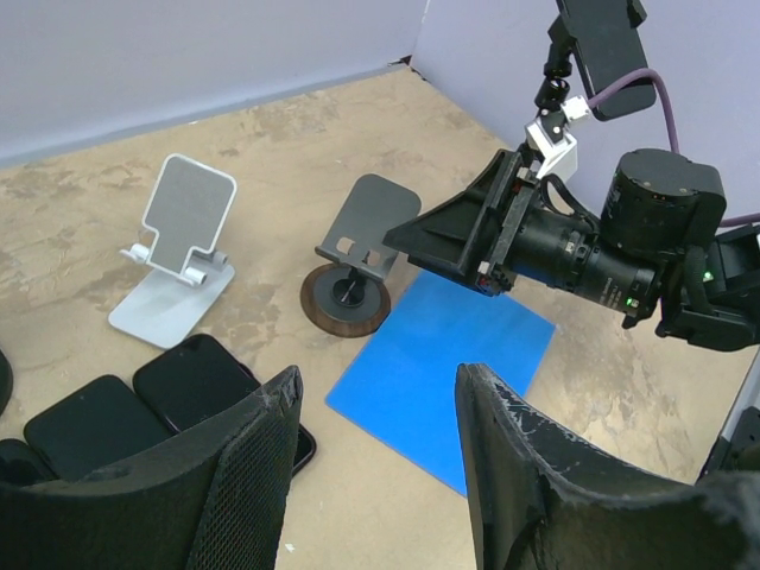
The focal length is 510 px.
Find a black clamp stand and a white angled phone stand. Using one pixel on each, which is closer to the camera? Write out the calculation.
Black clamp stand: pixel (343, 291), depth ≈ 52.2 cm
White angled phone stand: pixel (176, 293), depth ≈ 46.9 cm
Comparison: 46.9 < 52.2
Closer: white angled phone stand
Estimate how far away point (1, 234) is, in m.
0.463
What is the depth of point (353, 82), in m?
0.806
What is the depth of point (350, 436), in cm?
44.3
